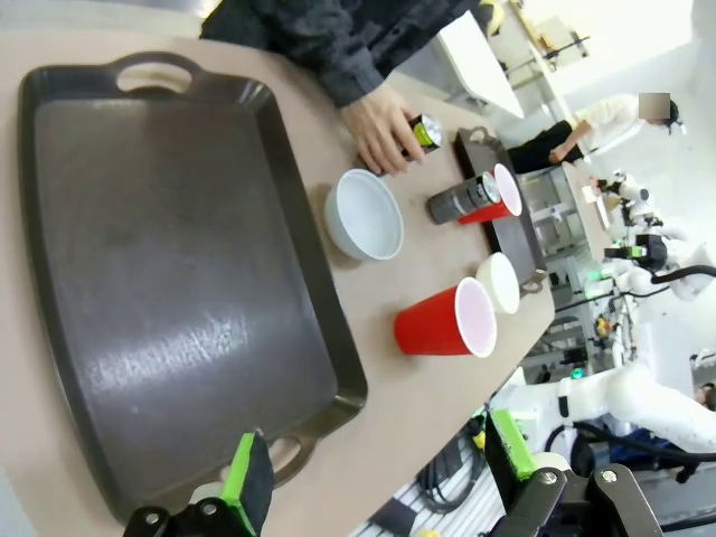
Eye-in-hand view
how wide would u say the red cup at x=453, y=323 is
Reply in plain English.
Approximately 81 mm.

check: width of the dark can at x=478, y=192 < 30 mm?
no

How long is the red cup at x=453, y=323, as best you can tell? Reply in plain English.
Best guess, 130 mm.

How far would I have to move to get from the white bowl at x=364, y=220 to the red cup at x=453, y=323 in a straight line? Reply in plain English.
Best guess: 170 mm.

